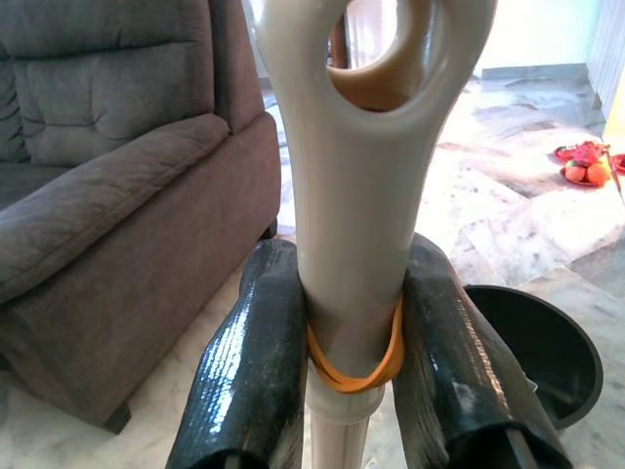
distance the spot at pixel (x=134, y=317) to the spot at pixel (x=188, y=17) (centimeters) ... 69.8
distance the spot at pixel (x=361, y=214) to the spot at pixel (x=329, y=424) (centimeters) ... 6.8
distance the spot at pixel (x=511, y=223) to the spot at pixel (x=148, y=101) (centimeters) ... 117.4
